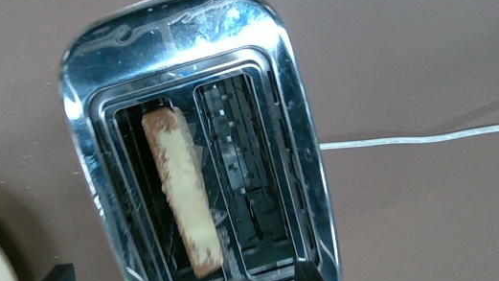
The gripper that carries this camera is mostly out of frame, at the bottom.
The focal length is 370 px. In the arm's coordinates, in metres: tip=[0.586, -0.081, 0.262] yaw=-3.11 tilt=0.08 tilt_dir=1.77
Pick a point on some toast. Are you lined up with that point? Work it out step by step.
Toast: pixel (195, 214)
Spot straight below the gripper: (189, 218)
Gap right in the picture ~ 0.003 m
Gap up in the picture ~ 0.002 m
Picture right, in the arm's axes = (cos(yaw), sin(yaw)) = (cos(-3.11), sin(-3.11)) = (-1.000, -0.032)
Picture up, in the arm's axes = (-sin(yaw), cos(yaw)) = (0.032, -1.000)
Move = gap right * picture right + gap up * picture up = 0.003 * (-1.000, -0.032) + 0.002 * (0.032, -1.000) = (-0.003, -0.002) m
Goal = tip + move = (0.586, -0.081) + (-0.003, -0.002) = (0.583, -0.083) m
Distance to move = sqrt((-0.003)**2 + (-0.002)**2) = 0.004 m
Lined up (within 0.02 m)? 0.004 < 0.02, so yes
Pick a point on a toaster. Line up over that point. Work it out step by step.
Toaster: pixel (189, 36)
Spot straight below the gripper: (189, 218)
Gap right in the picture ~ 0.000 m
Gap up in the picture ~ 0.105 m
Picture right, in the arm's axes = (cos(yaw), sin(yaw)) = (cos(-3.11), sin(-3.11)) = (-1.000, -0.032)
Picture up, in the arm's axes = (-sin(yaw), cos(yaw)) = (0.032, -1.000)
Move = gap right * picture right + gap up * picture up = 0.000 * (-1.000, -0.032) + 0.105 * (0.032, -1.000) = (0.003, -0.105) m
Goal = tip + move = (0.586, -0.081) + (0.003, -0.105) = (0.589, -0.186) m
Distance to move = sqrt(0.003**2 + (-0.105)**2) = 0.105 m
Lined up before the move (within 0.02 m)? 0.105 >= 0.02, so no
